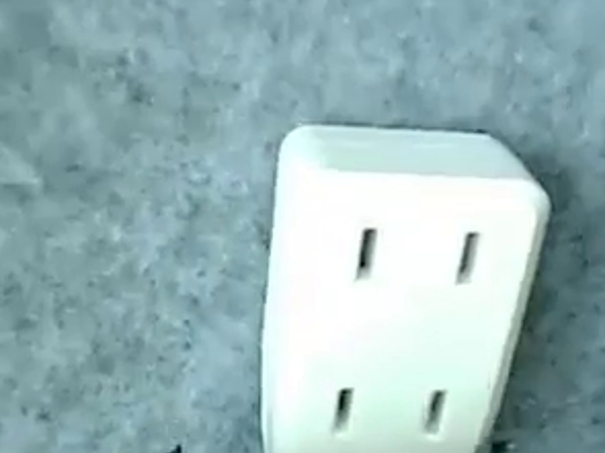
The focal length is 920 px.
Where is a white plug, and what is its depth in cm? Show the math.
Position in the image: (407, 232)
Endpoints: (264, 316), (515, 338)
Apparent size = √((515 - 264)² + (338 - 316)²) = 252 px
Actual size ≈ 3.2 cm
Distance = focal length · actual size / apparent size = 920 · 3.2 / 252 = 11.7 cm
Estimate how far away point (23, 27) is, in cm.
10.9
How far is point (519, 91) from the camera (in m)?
0.118
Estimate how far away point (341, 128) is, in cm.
11.6
